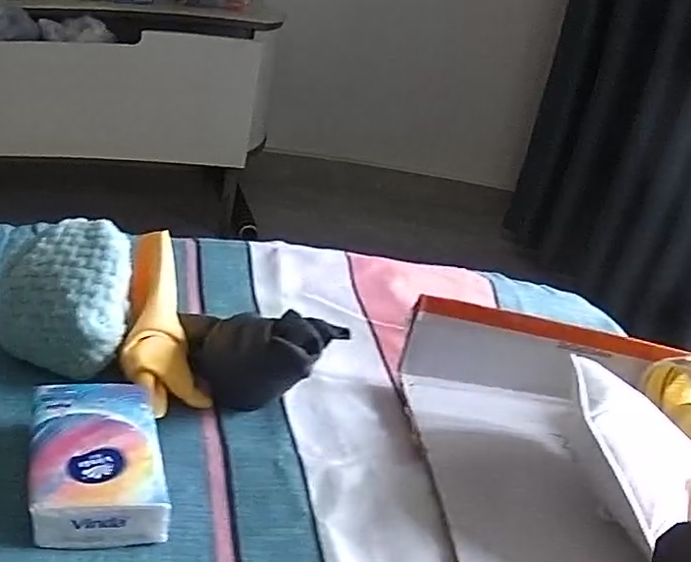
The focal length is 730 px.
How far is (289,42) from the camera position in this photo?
62.98 inches

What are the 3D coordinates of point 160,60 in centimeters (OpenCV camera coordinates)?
(-27.9, -36.6, 112.7)

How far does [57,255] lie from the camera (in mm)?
317

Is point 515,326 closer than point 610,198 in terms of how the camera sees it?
Yes

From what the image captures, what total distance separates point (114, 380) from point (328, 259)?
199 mm

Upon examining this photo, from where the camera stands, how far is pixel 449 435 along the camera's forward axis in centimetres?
35.6

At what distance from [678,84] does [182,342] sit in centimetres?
122.0

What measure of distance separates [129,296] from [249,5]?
112.8 cm

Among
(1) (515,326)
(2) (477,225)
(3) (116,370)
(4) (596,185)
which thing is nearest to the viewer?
(3) (116,370)

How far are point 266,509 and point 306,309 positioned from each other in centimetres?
17.7

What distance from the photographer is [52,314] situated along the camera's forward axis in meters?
0.308

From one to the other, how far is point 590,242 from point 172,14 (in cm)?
90.9

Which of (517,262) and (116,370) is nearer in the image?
(116,370)

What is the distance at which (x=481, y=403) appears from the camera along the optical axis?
38.8 cm

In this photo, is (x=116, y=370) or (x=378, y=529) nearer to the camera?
(x=378, y=529)

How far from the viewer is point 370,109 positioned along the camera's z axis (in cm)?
173.4

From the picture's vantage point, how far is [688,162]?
120.2cm

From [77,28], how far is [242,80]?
28.5 cm

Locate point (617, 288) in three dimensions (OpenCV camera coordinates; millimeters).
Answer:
(525, -7, 1343)

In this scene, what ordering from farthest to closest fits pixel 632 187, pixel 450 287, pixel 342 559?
1. pixel 632 187
2. pixel 450 287
3. pixel 342 559

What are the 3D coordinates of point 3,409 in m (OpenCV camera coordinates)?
(-0.155, 0.055, 0.304)

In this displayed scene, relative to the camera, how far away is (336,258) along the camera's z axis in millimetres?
497

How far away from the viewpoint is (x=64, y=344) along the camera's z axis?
313mm
